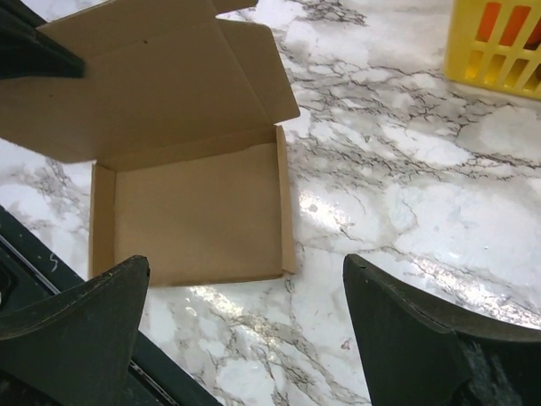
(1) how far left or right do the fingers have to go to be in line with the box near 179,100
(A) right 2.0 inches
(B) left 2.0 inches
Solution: B
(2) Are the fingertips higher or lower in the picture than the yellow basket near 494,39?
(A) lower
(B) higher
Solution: A
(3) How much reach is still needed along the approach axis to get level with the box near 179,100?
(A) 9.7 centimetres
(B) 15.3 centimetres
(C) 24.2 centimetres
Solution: B
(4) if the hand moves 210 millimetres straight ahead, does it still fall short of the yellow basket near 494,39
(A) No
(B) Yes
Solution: A
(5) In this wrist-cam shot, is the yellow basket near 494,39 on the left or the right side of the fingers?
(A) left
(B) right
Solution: B
